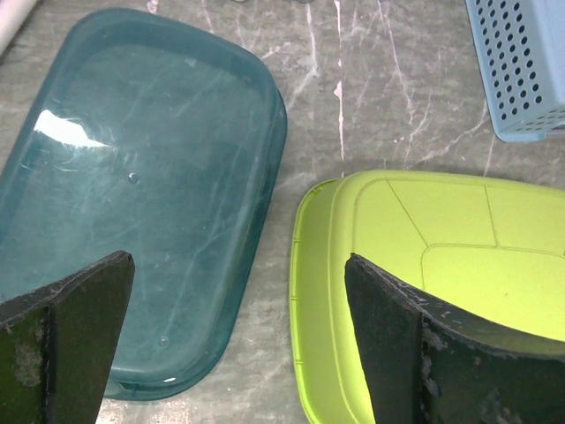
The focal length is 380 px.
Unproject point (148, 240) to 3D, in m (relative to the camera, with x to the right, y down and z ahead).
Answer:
(-0.138, 0.030, 0.382)

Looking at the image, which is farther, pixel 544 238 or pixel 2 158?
pixel 544 238

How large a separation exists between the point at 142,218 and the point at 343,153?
240 mm

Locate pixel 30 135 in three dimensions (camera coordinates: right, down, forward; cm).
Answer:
(-25.9, -7.9, 37.1)

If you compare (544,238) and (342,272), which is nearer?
(342,272)

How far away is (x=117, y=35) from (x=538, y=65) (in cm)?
47.5

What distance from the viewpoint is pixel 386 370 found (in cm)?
10.5

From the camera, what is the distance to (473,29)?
532mm

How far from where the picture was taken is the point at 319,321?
349 mm

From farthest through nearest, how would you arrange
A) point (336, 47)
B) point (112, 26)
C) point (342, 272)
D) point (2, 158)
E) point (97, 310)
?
point (336, 47) → point (112, 26) → point (2, 158) → point (342, 272) → point (97, 310)

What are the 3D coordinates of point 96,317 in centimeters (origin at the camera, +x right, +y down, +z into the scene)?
(-5.6, 3.2, 11.1)

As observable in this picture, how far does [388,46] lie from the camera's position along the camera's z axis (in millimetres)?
498

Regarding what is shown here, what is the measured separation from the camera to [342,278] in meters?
0.33

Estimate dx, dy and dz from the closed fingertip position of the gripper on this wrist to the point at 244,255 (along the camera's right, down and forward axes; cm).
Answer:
(-2.3, 2.8, 25.5)

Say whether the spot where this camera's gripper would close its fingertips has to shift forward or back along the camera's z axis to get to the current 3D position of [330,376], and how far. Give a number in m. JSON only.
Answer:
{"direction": "forward", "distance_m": 0.173}

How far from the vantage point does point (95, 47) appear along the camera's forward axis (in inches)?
15.71

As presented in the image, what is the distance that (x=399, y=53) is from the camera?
500 millimetres

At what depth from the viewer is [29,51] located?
0.39 meters

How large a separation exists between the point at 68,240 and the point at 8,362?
333 millimetres

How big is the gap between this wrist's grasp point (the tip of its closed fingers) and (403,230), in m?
0.25

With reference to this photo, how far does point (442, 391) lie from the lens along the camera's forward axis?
7.4 cm

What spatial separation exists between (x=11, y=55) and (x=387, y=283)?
1.495ft

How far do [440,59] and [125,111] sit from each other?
1.323ft

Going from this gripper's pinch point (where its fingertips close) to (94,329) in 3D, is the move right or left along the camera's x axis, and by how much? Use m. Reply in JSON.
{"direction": "left", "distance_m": 0.038}

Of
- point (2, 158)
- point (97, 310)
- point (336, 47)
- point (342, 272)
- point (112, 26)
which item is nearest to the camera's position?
point (97, 310)

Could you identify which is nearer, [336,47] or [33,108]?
[33,108]
